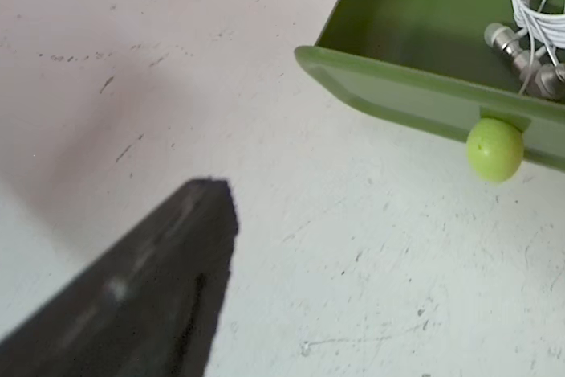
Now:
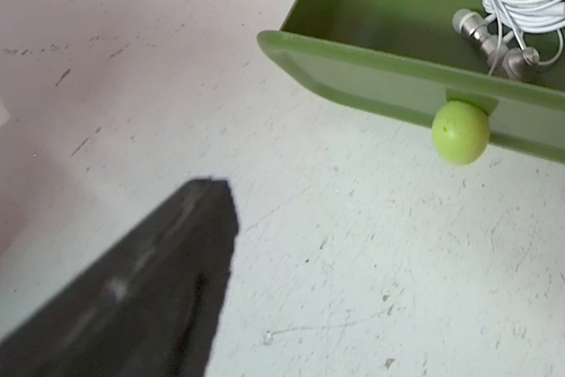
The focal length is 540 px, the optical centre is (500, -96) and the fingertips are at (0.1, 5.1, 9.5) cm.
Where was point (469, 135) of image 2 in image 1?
[503, 154]
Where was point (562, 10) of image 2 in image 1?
out of view
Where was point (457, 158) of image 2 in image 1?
[491, 176]
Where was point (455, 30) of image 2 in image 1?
[487, 43]
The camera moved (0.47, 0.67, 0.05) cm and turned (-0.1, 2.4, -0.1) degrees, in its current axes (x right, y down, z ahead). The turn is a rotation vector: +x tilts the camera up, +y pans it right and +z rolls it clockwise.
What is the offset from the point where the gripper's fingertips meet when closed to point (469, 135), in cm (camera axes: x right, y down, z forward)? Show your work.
Same point in image 1: (503, 154)
Lens distortion: small, but non-square pixels can throw off triangulation
Estimated depth ≈ 22.5 cm
Right of the camera ≈ -1.3 cm
Down from the camera ≈ 9.0 cm
Offset = (right, down, depth) - fingertips = (-1.3, 9.0, 22.5) - (0.1, 5.1, 9.5) = (-1.4, 3.9, 13.0) cm
Would closing now pinch that exact spot? no
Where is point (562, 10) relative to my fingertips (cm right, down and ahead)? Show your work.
Same point in image 1: out of view, so can't triangulate
Estimated depth ≈ 27.8 cm
Right of the camera ≈ 3.2 cm
Down from the camera ≈ 5.1 cm
Offset = (right, down, depth) - fingertips = (3.2, 5.1, 27.8) - (0.1, 5.1, 9.5) = (3.1, 0.0, 18.3) cm
Would closing now pinch that exact spot? no
